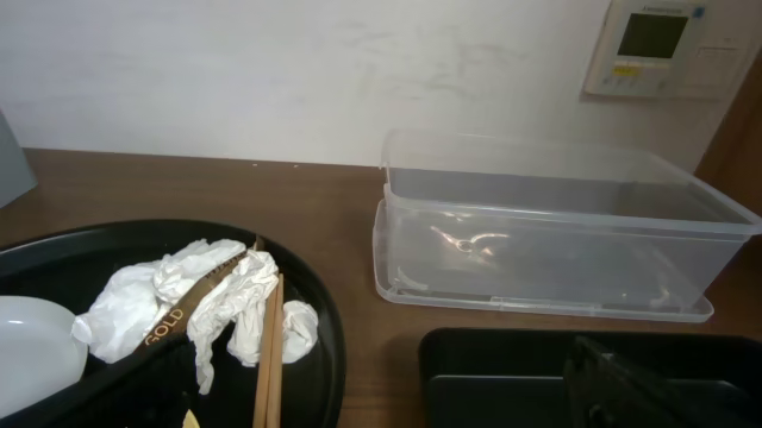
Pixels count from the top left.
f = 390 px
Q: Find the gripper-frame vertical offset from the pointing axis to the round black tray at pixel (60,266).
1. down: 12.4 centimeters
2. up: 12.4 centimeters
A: 1
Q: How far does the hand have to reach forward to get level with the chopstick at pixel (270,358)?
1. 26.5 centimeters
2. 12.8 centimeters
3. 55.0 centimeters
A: 2
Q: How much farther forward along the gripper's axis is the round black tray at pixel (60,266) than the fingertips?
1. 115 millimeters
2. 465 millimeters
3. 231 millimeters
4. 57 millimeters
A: 3
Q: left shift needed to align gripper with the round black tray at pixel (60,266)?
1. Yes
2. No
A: 1
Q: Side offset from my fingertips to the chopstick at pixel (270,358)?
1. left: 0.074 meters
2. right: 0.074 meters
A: 1
